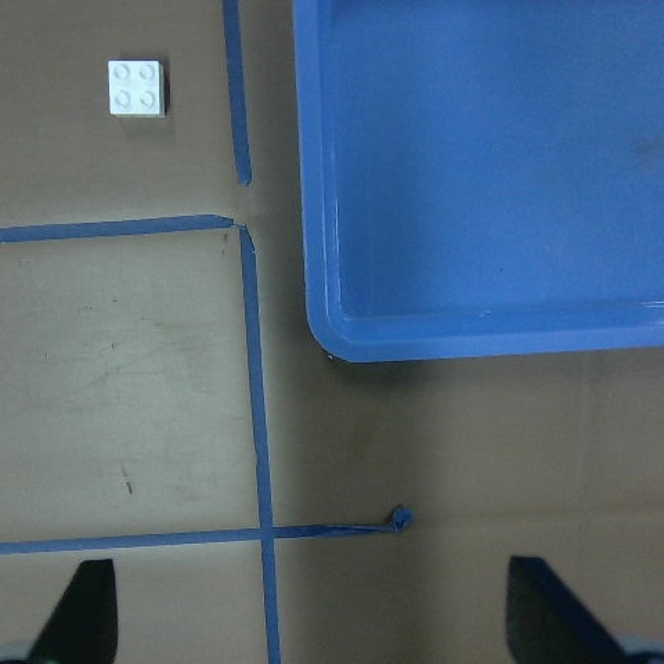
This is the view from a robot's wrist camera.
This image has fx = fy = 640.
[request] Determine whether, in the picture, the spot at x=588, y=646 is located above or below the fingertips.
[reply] below
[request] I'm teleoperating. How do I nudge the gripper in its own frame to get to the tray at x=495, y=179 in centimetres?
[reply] right: 14.1, up: 13.1, forward: 29.0
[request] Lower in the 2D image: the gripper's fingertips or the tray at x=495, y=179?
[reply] the gripper's fingertips
